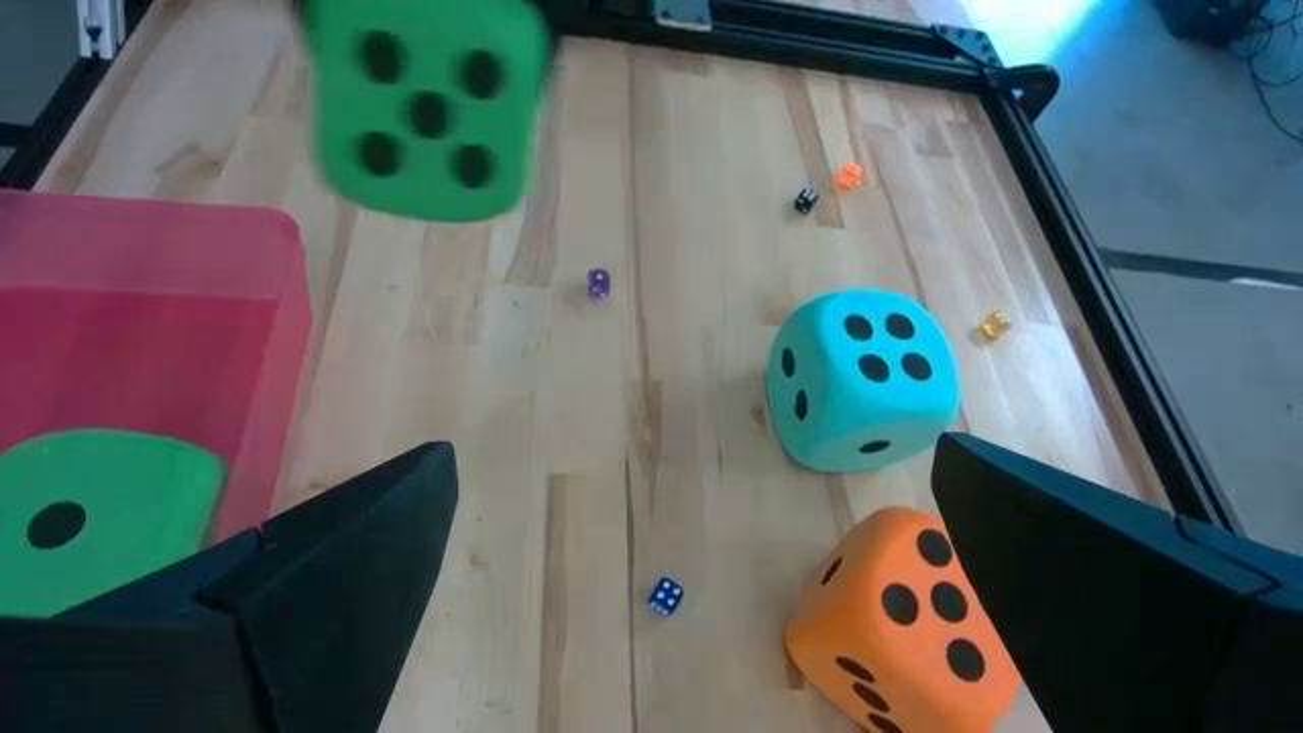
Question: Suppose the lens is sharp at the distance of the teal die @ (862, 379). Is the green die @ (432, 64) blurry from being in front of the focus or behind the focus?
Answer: In front of the focus.

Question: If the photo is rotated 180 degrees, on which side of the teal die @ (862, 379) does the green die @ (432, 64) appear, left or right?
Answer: Right.

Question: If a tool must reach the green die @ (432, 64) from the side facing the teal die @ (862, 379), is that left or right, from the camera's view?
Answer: Right.

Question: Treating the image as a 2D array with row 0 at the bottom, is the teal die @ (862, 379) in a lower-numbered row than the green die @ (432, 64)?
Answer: Yes.

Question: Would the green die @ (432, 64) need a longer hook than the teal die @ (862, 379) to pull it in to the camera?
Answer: No.

